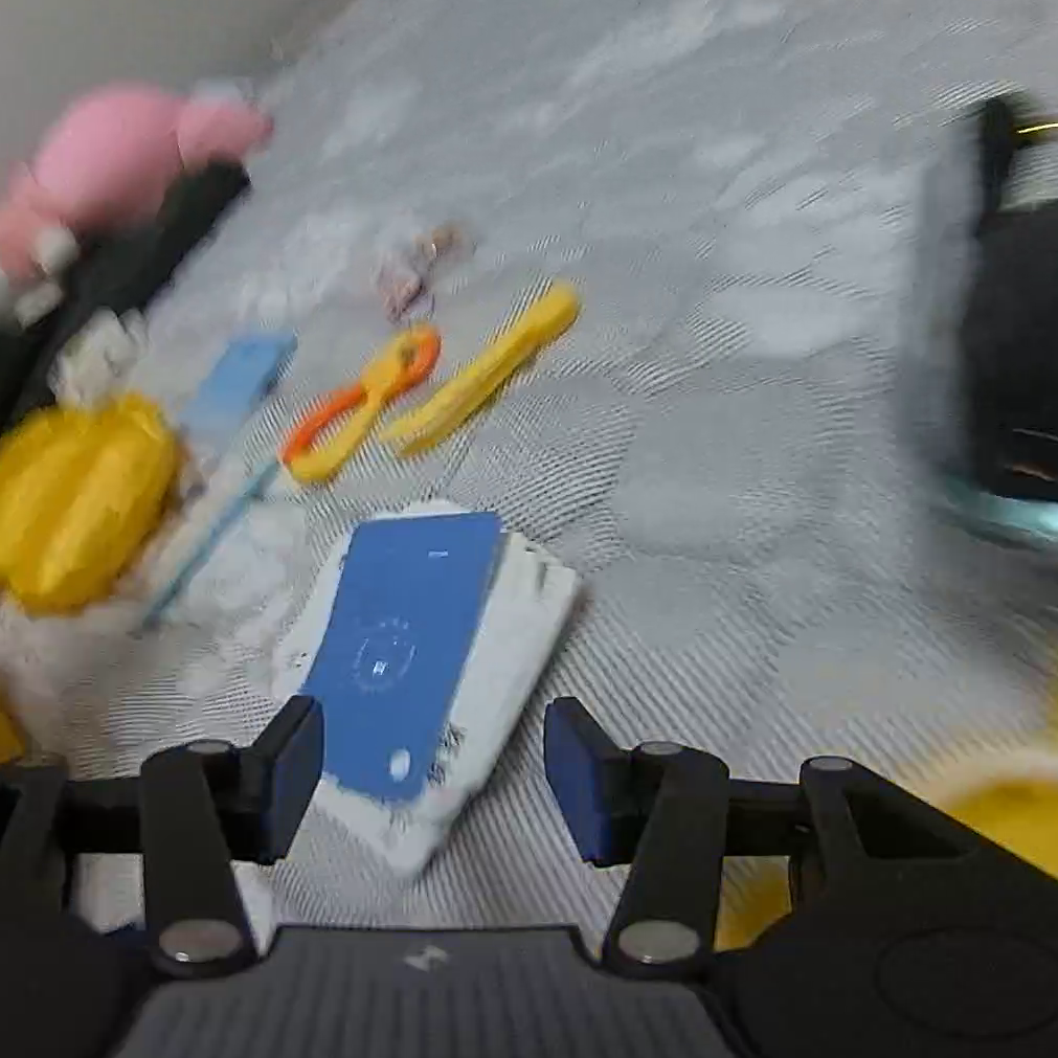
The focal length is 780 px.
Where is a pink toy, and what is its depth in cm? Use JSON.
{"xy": [110, 158], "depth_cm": 85.3}
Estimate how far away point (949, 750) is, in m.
0.136
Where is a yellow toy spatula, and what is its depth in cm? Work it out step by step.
Position in the image: (552, 314)
Edges: (394, 449), (577, 294)
Size in pixels = sqrt((577 - 394)^2 + (449 - 294)^2) = 240 px
Actual size: about 9.7 cm
Depth = focal length * actual size / size in pixels = 780 * 9.7 / 240 = 31.5 cm
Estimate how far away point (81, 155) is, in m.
0.853
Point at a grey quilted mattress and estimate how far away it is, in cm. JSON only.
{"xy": [679, 87], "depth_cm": 35.0}
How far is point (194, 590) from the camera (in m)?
0.365
